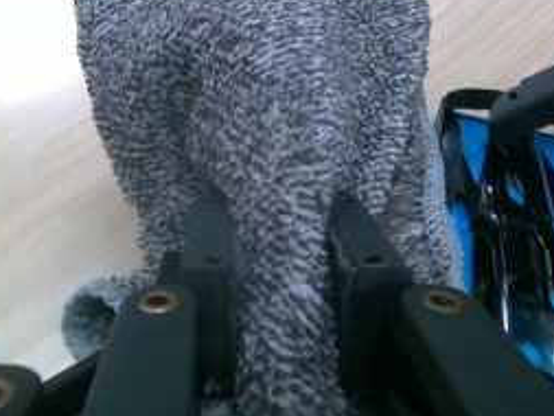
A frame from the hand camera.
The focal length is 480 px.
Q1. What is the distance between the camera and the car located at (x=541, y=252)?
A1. 16.4 cm

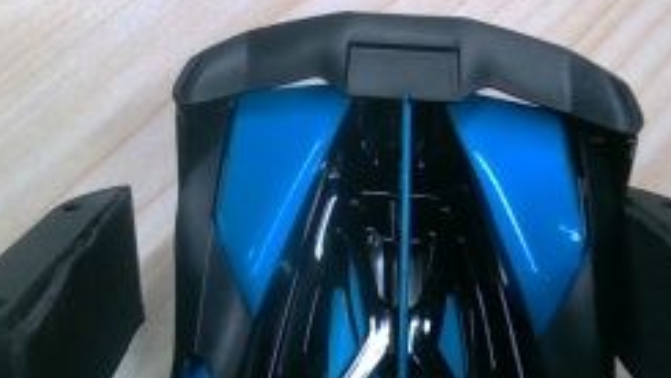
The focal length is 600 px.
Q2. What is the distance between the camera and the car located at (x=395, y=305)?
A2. 8.1 cm

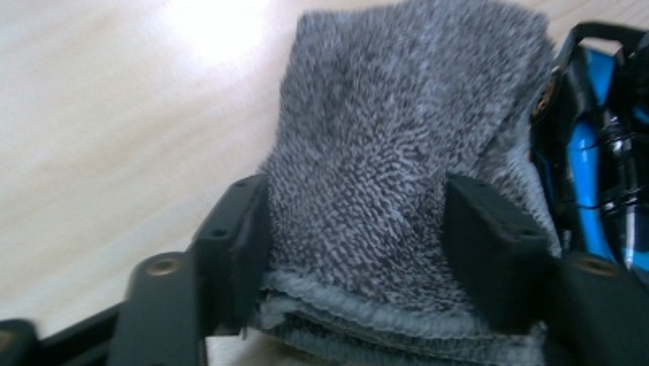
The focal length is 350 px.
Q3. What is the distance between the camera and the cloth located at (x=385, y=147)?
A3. 10.1 cm

